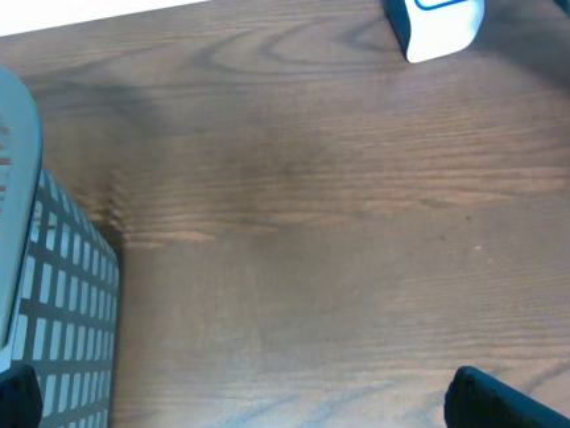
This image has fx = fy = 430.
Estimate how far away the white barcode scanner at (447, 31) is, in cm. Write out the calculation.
Real size ≈ 9.5 cm
Edge pixels: (395, 31), (476, 31)
Apparent size = 476 - 395 = 81 px
Distance = focal length × real size / apparent size = 430 × 9.5 / 81 = 50.4 cm
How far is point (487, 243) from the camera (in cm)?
47.4
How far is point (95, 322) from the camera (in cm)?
38.4
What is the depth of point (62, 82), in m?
0.589
